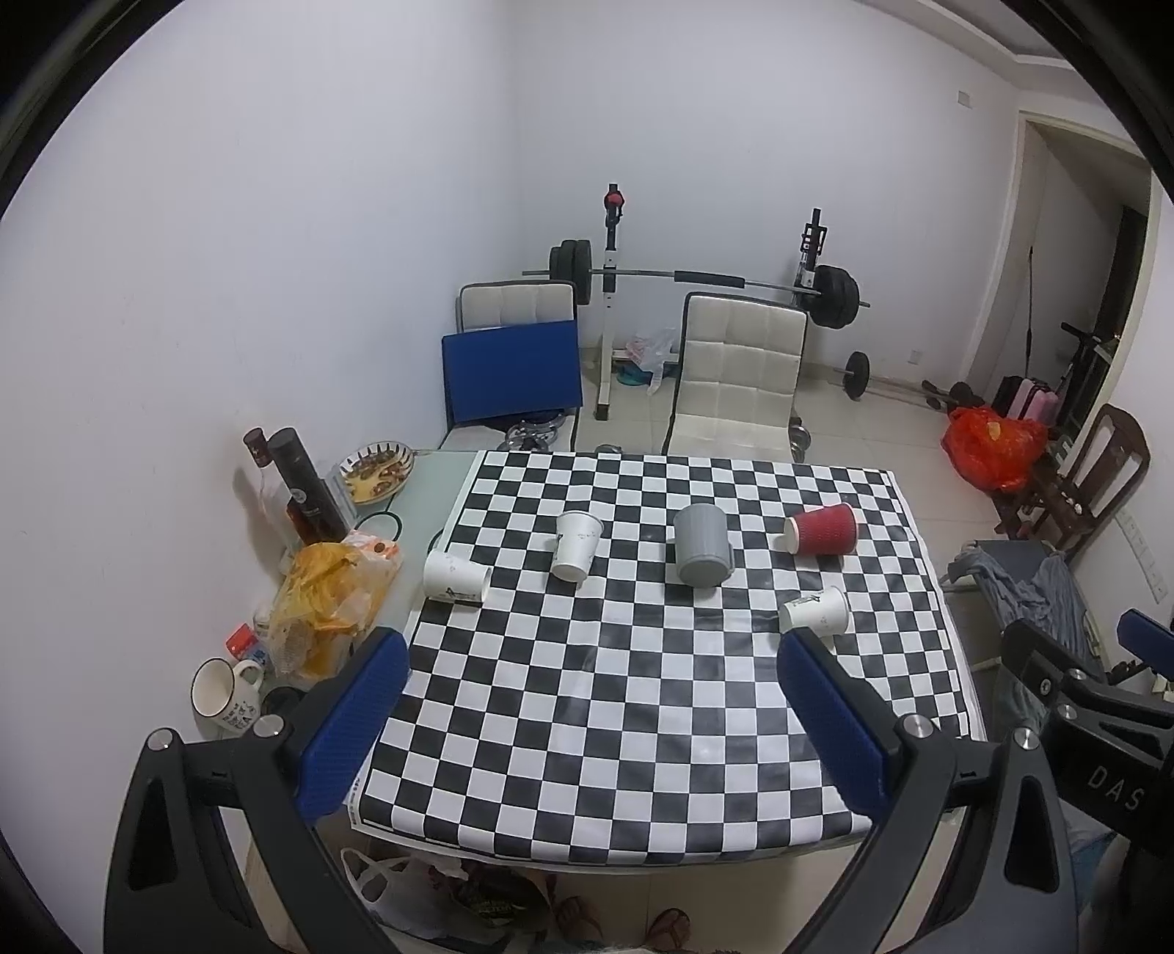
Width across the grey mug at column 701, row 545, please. roughly 8.4 cm
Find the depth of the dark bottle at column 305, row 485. roughly 57.6 cm
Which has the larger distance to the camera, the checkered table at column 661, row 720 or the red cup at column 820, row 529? the red cup
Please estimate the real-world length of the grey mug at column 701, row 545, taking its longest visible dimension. roughly 13.3 cm
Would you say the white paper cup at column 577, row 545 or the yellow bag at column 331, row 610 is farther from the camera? the white paper cup
